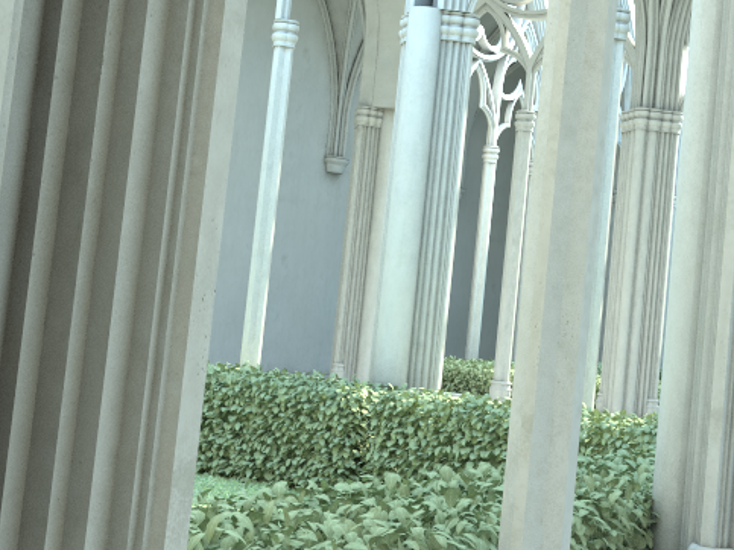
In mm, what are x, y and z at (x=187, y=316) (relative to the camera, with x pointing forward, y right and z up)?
(1970, -252, -58)

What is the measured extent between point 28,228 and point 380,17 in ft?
51.0

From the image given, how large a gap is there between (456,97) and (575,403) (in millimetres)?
7907

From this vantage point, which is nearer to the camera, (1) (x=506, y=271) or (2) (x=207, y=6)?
(2) (x=207, y=6)

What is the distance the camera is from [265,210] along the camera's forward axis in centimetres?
1234

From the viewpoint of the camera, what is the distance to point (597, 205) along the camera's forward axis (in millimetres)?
3610

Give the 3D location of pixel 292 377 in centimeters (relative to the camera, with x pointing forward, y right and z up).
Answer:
(1095, -58, -81)

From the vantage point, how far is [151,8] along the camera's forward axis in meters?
1.97

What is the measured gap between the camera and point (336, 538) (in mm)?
3936

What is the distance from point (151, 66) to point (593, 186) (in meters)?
1.85

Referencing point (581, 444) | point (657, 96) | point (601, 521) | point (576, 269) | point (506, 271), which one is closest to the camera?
point (576, 269)

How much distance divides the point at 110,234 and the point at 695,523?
11.0ft

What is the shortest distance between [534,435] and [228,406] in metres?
7.77

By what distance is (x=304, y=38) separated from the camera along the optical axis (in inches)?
895

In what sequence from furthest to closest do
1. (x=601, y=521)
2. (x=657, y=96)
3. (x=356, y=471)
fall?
(x=657, y=96)
(x=356, y=471)
(x=601, y=521)

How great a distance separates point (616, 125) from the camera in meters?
10.4

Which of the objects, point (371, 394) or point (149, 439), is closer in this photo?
point (149, 439)

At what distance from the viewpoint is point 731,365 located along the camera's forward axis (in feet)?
15.5

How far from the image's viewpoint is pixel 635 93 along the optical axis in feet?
50.1

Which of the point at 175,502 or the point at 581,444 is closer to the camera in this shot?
the point at 175,502

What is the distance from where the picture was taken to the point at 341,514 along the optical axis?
4572mm

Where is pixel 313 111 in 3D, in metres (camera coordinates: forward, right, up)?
(23.08, -0.89, 2.78)

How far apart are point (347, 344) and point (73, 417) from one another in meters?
15.2
